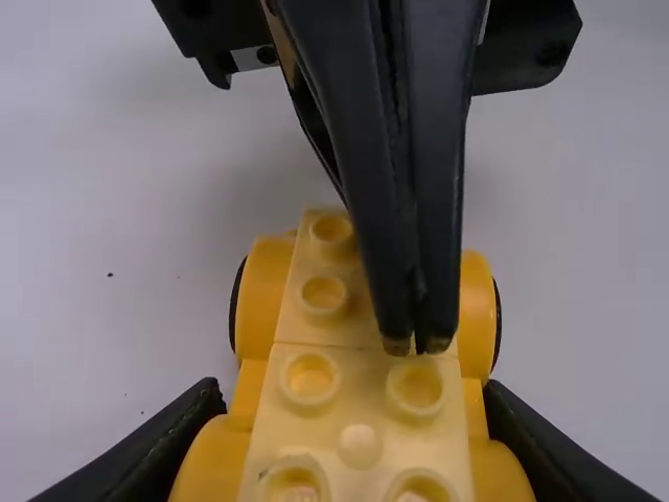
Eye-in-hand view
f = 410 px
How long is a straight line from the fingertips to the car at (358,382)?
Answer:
3.3 centimetres.
